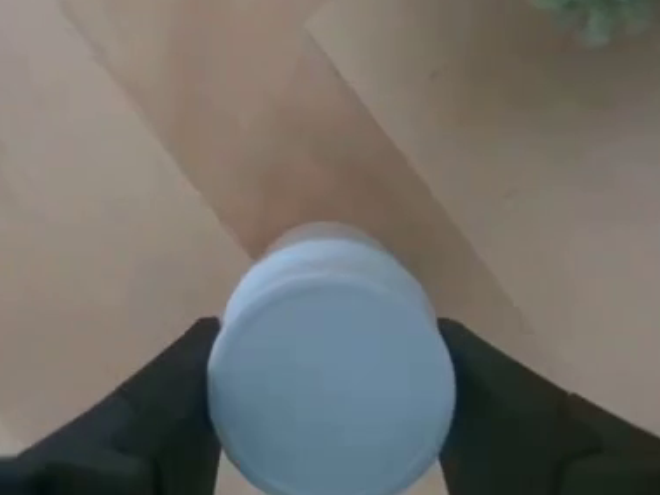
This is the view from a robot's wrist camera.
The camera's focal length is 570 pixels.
From where this photo was taken, how far away is the white pill bottle near (324, 372) (centimeters)? Format: JSON

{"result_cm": 7.9}

From where this photo was taken, how far away is the cap near (232, 387) (centimeters)? Format: JSON

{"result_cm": 7.8}

From where this photo was taken, how far away is the point at (256, 405) (centimeters)? Format: JSON

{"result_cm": 7.9}

From where this photo was taken, how far away is the point at (274, 124) (centimeters)? Format: JSON

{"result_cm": 14.6}

From where this photo was taken, how far away is the point at (225, 391) (centimeters)? Format: JSON

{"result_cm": 7.8}

